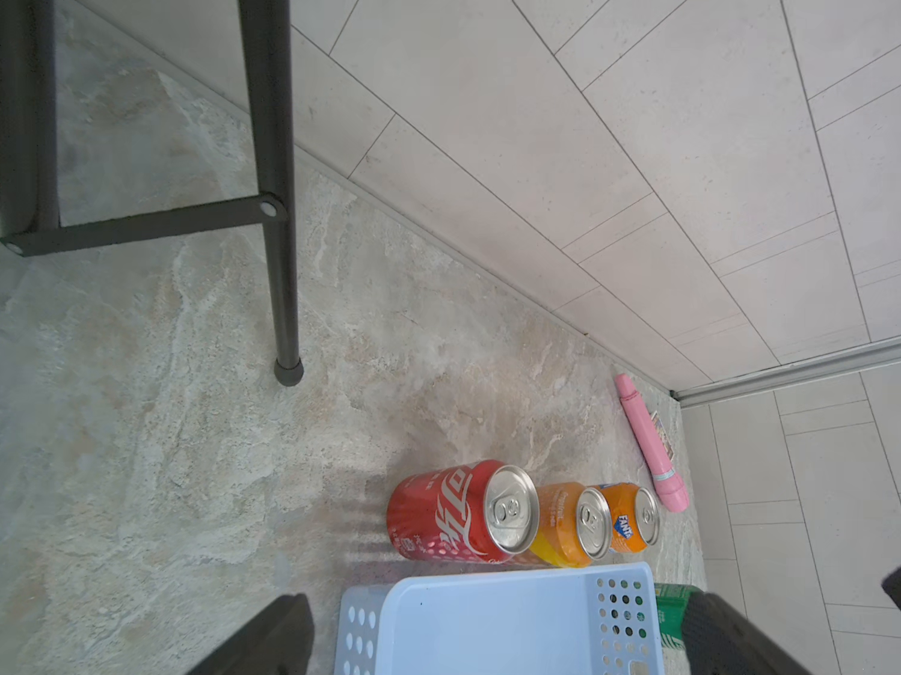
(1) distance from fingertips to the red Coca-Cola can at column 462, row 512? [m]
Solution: roughly 0.164 m
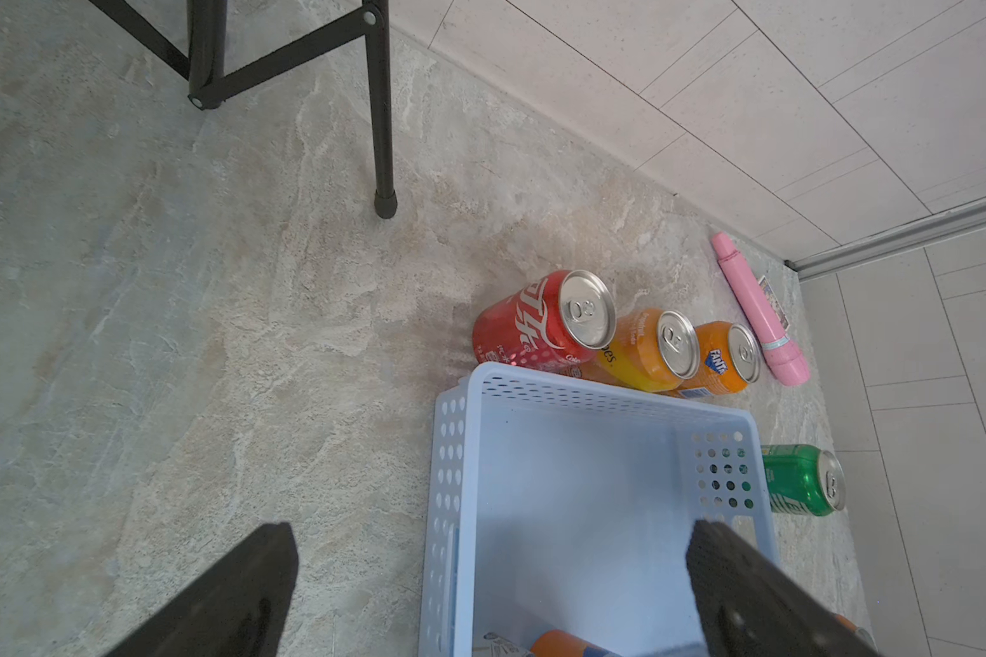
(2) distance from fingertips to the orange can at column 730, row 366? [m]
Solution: roughly 0.351 m
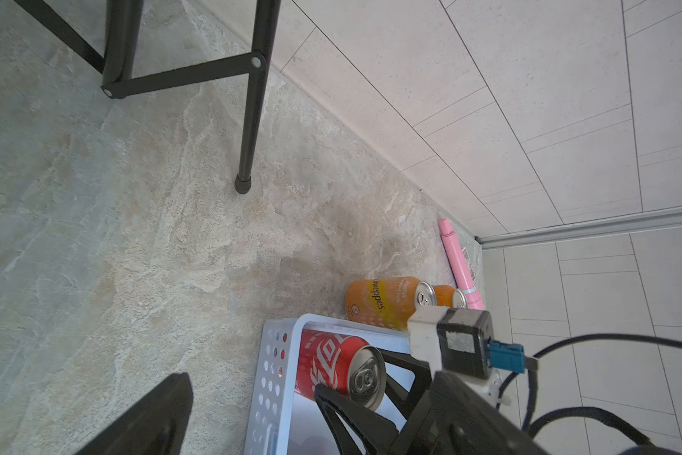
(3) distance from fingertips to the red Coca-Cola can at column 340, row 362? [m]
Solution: roughly 0.136 m
